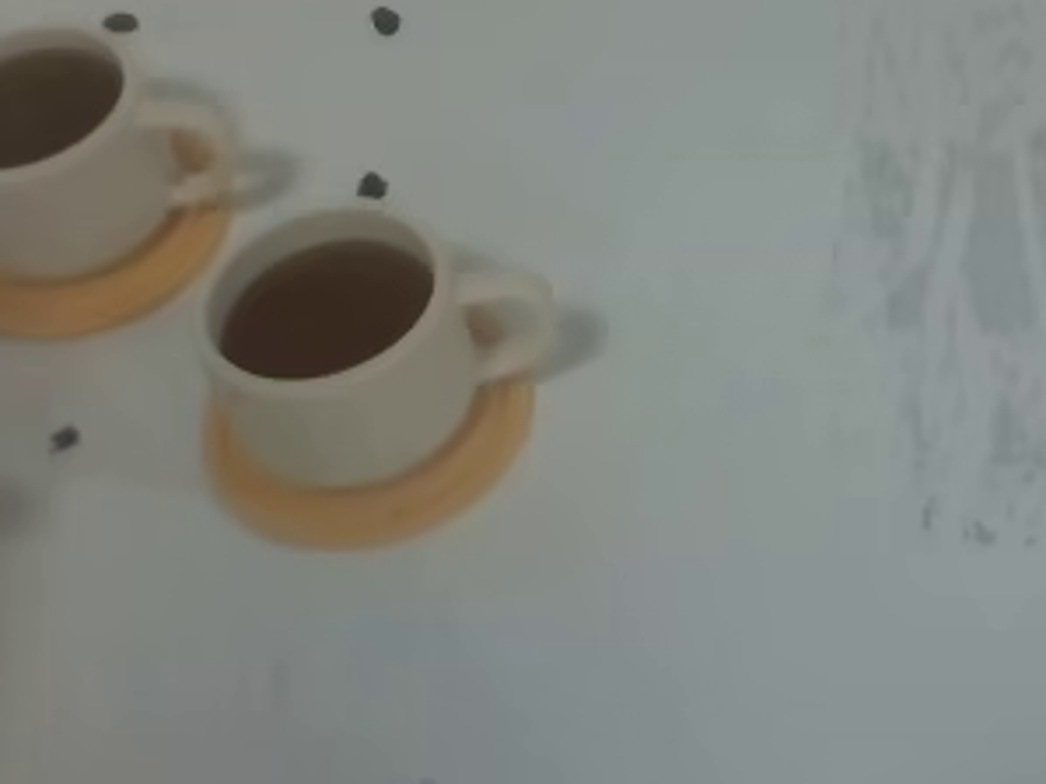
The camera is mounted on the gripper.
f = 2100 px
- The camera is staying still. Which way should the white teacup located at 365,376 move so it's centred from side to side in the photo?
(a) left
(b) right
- (b)
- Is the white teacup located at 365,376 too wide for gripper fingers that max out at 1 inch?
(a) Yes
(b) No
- (a)
